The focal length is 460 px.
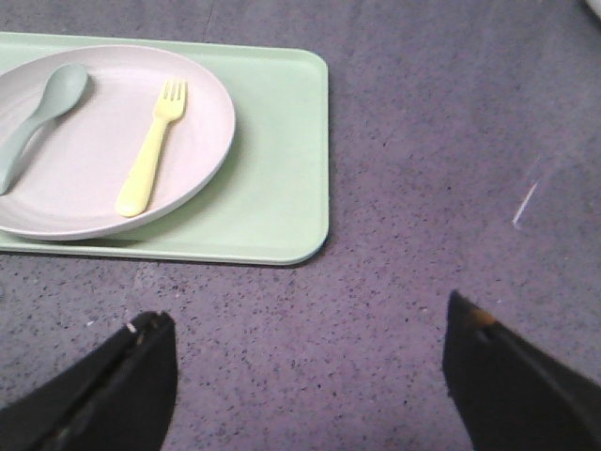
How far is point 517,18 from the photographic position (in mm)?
558

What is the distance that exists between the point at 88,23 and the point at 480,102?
1.404 ft

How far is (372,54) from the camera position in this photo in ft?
1.639

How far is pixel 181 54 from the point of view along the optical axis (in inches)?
19.00

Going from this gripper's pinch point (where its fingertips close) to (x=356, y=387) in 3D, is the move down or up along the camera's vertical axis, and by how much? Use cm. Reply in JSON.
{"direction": "down", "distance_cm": 7.1}

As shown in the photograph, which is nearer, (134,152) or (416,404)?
(416,404)

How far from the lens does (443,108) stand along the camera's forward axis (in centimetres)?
44.6

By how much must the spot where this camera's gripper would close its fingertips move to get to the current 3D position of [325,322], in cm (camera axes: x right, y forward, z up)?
(1.5, 18.6, -3.9)

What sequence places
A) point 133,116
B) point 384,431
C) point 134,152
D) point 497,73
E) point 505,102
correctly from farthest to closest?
point 497,73, point 505,102, point 133,116, point 134,152, point 384,431

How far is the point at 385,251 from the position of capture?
0.339 meters

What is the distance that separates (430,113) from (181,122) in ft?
0.761

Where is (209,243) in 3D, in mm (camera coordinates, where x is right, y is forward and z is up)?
(-64, 335, -21)

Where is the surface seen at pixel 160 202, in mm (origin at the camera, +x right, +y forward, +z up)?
(-106, 356, 9)

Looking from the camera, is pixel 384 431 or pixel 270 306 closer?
pixel 384 431

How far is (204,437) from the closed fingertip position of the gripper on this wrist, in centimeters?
17.8

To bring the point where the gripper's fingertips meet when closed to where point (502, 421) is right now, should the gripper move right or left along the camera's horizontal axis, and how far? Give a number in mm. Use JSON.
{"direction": "right", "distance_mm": 35}

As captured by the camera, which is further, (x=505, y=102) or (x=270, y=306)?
(x=505, y=102)

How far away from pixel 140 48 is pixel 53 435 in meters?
0.436

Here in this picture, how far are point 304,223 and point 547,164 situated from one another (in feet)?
0.727

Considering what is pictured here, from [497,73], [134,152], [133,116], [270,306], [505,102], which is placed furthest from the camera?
[497,73]

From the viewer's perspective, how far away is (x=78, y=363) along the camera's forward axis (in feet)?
0.288

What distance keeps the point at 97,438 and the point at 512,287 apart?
0.307 metres

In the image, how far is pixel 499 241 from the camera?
1.142ft

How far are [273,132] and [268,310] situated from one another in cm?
17.3

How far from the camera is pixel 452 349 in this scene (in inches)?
4.32

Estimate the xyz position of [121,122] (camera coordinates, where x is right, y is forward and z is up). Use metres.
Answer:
(-0.156, 0.412, 0.081)

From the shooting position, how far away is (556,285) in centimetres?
32.6
